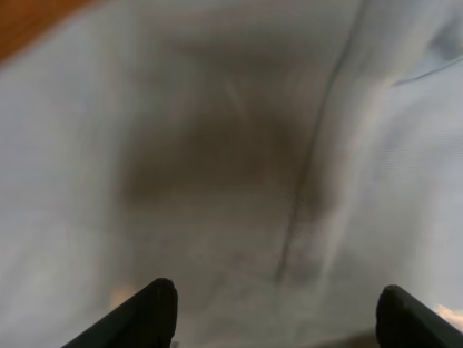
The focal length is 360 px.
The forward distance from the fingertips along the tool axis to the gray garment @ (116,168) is 0.05 m.
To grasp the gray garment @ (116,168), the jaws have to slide left.
